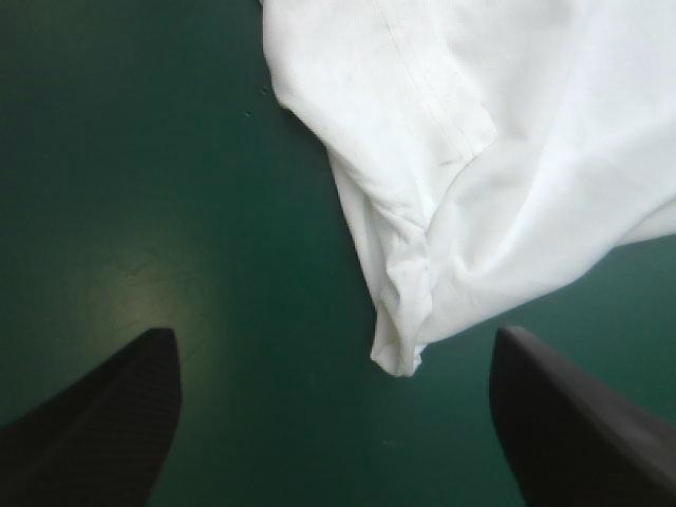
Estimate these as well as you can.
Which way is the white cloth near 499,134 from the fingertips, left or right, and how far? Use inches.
right 3.2 inches

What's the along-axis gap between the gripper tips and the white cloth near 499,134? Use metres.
0.154 metres

